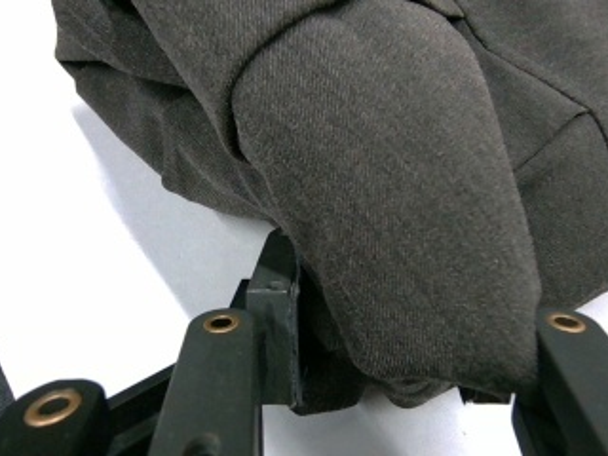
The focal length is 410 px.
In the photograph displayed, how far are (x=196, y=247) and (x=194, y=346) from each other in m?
0.098

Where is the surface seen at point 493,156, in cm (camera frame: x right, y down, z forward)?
(3.1, -1.2, 6.6)

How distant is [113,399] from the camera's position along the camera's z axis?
67 mm

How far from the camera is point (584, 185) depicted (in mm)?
138

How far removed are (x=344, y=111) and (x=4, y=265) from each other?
0.480 ft

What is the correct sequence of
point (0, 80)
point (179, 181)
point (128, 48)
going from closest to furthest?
1. point (128, 48)
2. point (179, 181)
3. point (0, 80)

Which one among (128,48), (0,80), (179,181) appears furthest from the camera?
(0,80)

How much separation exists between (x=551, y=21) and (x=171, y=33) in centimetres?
16.8

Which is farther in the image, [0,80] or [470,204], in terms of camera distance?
[0,80]

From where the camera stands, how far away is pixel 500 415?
13.8 cm

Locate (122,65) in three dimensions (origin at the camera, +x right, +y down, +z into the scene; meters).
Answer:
(-0.043, -0.039, 0.102)

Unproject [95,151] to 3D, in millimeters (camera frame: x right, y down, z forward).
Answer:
(-86, -32, 178)

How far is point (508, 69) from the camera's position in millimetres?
156

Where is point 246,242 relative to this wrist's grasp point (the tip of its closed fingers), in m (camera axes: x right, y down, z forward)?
(-0.039, -0.001, 0.050)

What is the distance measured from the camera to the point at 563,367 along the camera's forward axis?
58mm

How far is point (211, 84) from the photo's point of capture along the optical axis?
2.79 inches

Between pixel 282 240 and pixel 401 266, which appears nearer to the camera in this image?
pixel 401 266

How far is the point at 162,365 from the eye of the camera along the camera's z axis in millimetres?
142

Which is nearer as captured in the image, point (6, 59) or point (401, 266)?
point (401, 266)

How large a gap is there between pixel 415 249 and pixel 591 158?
0.114 m

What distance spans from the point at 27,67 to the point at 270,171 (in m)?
0.182

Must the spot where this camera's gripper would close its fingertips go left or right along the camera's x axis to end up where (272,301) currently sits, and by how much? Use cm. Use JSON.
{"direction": "left", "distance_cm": 2.3}

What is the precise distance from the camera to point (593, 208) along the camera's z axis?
0.139m

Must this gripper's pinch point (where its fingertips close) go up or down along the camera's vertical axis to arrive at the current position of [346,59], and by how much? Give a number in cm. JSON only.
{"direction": "up", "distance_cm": 3.3}

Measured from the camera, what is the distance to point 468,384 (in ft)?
0.220

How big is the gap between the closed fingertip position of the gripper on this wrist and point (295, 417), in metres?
0.064

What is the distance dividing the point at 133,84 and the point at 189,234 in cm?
5.9
